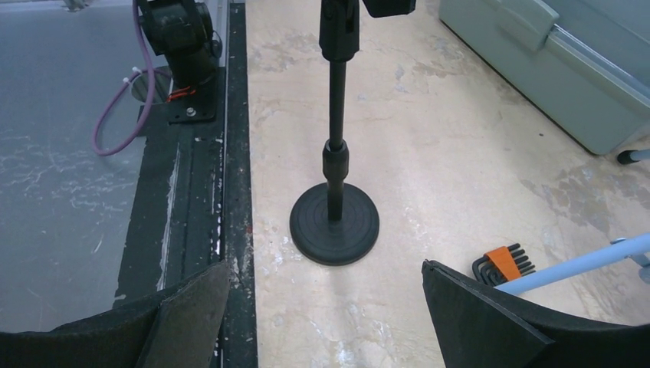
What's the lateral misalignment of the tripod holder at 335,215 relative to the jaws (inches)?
0.4 inches right
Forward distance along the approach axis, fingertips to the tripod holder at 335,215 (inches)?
7.1 inches
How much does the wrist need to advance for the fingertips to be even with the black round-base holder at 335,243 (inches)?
6.3 inches
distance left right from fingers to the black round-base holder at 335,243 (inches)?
0.4 inches right
